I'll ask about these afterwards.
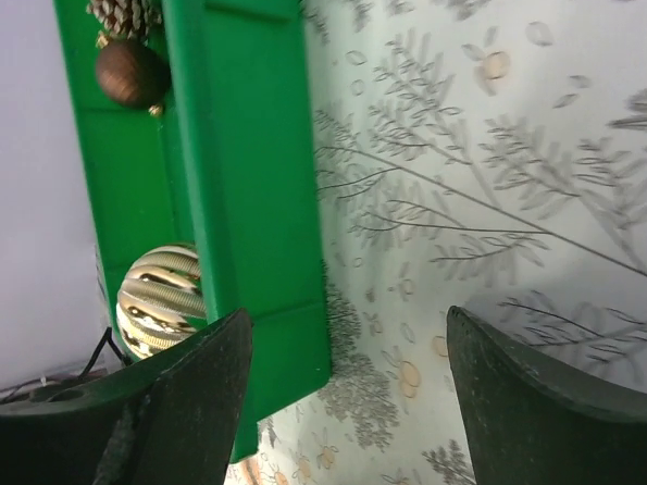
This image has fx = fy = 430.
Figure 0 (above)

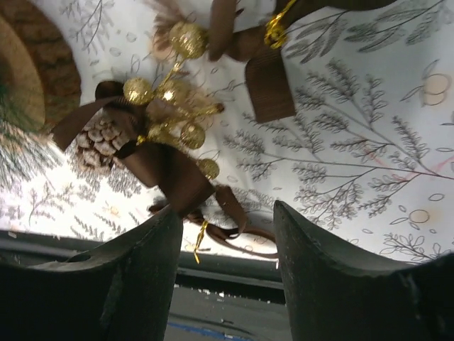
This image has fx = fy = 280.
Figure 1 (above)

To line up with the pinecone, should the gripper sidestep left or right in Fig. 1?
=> Left
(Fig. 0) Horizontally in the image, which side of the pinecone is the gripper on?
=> Right
